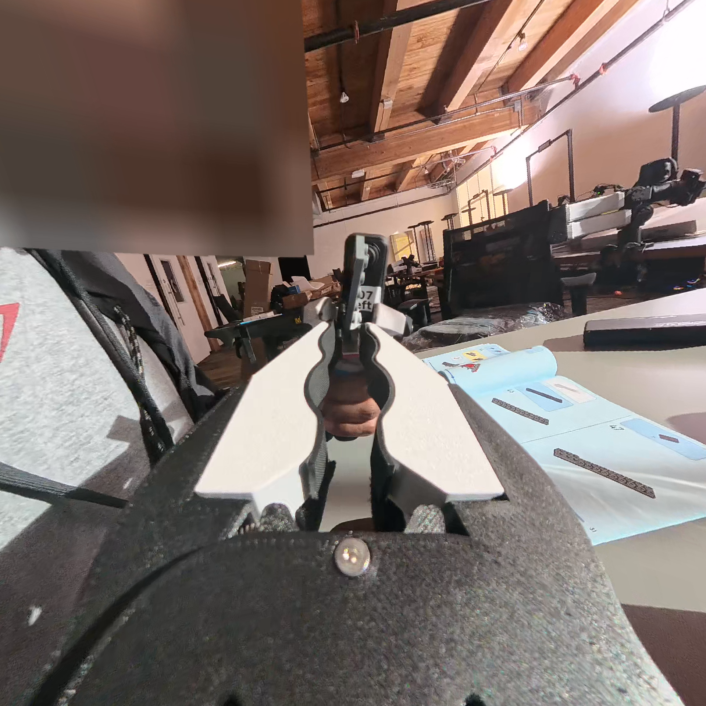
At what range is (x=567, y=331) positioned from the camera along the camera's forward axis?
1.610 ft

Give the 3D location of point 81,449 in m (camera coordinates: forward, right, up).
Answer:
(0.161, -0.148, -0.052)

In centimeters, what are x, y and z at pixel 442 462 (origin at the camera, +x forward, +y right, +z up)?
(7.1, 2.1, -2.6)

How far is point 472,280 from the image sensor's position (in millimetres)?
1396

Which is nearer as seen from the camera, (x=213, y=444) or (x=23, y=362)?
(x=213, y=444)

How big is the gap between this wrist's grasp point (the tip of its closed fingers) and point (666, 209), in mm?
1785

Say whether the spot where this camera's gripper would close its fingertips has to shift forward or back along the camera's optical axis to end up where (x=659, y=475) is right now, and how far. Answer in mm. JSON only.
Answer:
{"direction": "forward", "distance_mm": 50}

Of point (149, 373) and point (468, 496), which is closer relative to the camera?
point (468, 496)

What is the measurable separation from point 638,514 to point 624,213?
50.05 inches

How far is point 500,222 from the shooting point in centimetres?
131.6

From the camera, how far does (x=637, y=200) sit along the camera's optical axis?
3.281 feet

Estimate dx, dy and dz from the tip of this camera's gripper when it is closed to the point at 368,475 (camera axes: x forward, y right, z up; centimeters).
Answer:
(12.1, 1.6, -12.9)

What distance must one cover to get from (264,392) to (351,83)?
5.388 metres

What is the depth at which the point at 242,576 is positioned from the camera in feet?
0.156

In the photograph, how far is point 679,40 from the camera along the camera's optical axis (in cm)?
307.1

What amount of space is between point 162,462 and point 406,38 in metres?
4.524

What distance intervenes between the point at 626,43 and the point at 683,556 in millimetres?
6046

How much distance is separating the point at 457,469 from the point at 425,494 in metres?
0.010

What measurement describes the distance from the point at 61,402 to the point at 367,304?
24.4cm

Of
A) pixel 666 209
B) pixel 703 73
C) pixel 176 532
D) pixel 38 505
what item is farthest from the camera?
pixel 703 73

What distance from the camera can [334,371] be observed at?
0.253m

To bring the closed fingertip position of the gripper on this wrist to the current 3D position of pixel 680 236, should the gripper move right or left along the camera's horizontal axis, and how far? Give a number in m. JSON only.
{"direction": "right", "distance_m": 1.190}

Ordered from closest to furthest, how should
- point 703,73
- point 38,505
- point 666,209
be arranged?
point 38,505
point 666,209
point 703,73

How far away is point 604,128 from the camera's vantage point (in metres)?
4.005

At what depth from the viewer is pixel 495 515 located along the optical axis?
0.061 metres

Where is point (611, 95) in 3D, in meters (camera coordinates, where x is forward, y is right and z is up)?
(3.834, 3.348, 3.339)
